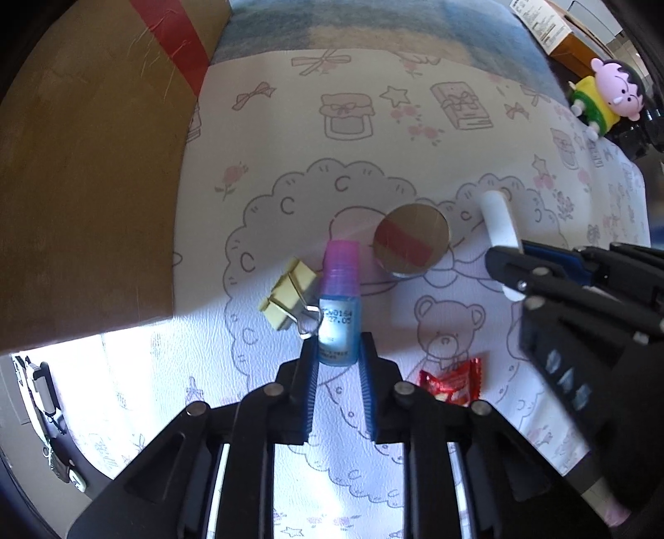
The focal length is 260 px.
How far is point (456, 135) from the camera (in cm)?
12.9
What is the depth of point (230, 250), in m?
0.125
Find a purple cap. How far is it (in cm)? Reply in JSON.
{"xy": [342, 255], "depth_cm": 11.6}
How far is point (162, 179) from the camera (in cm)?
10.6
